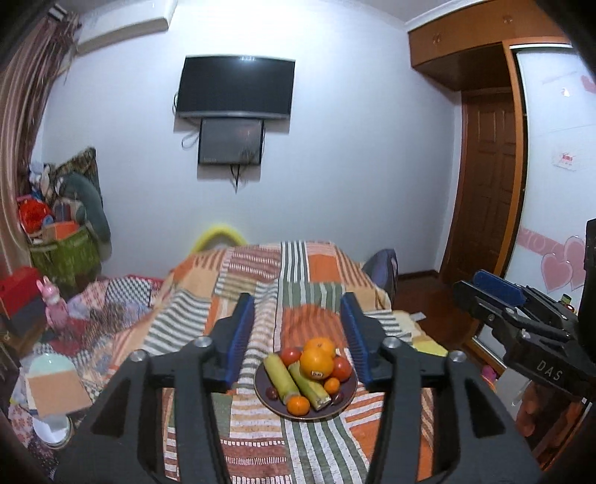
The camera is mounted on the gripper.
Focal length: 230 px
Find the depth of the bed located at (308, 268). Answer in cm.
About 80.2cm from the camera.
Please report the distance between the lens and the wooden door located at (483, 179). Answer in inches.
Roughly 59.2in.
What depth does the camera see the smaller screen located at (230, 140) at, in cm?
About 122.7cm from the camera.
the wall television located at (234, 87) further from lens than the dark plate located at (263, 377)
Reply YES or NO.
YES.
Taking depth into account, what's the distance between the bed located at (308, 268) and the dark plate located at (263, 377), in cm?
approx 46.9cm
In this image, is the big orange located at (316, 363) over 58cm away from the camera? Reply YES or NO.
NO.
